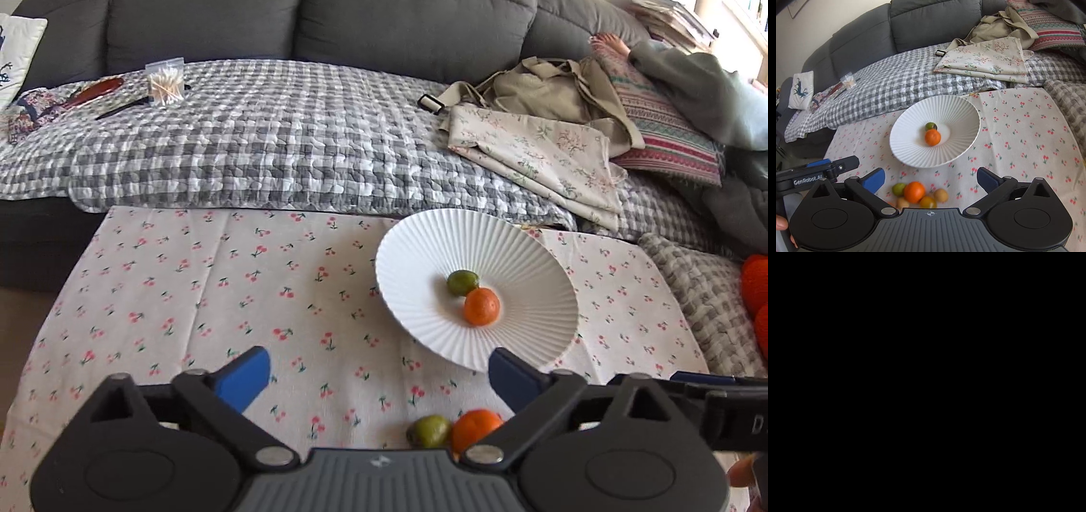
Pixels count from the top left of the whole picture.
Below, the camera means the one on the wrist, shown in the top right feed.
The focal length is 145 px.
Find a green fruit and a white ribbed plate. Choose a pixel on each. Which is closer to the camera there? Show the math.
Green fruit: at (898, 189), depth ~ 27.1 cm
White ribbed plate: at (911, 120), depth ~ 38.6 cm
Depths: 27.1 < 38.6
Closer to the camera: green fruit
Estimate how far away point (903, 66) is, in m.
0.593
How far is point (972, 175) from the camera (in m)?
0.265
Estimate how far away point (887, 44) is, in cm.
79.8
